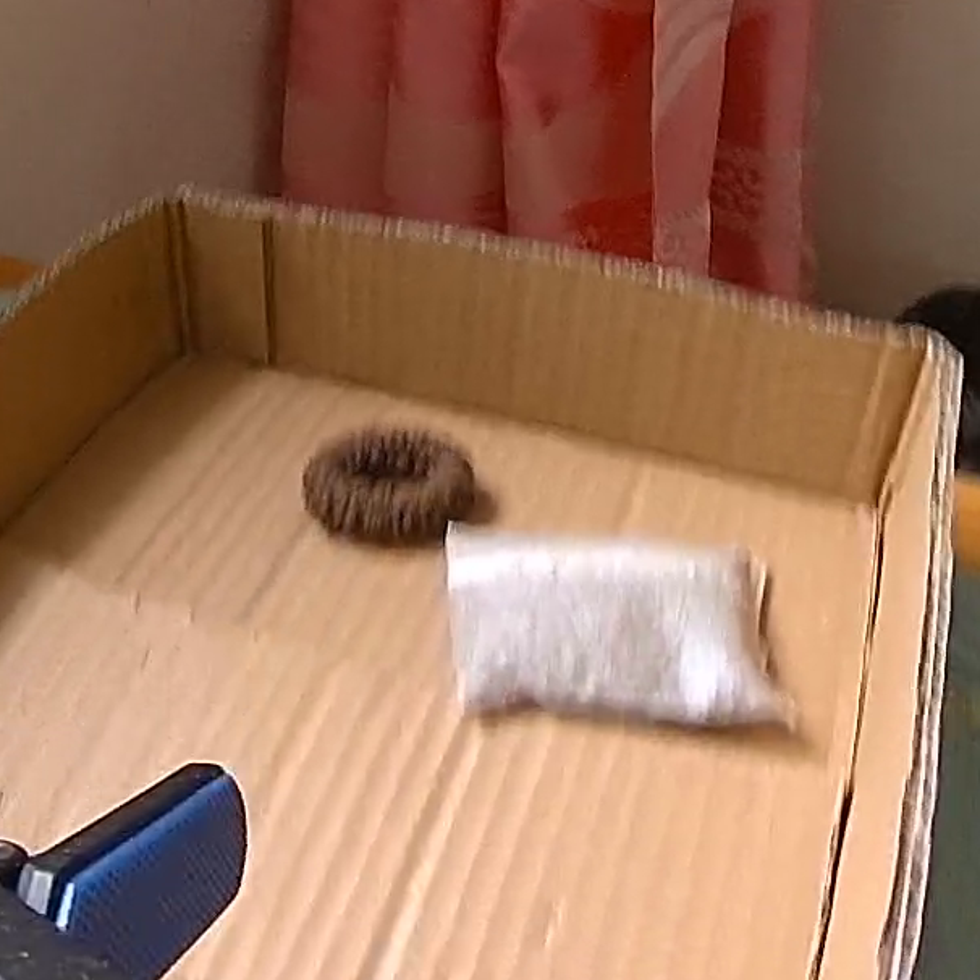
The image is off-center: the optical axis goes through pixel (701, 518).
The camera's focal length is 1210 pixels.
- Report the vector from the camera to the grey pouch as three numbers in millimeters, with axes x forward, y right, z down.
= [290, -5, 31]
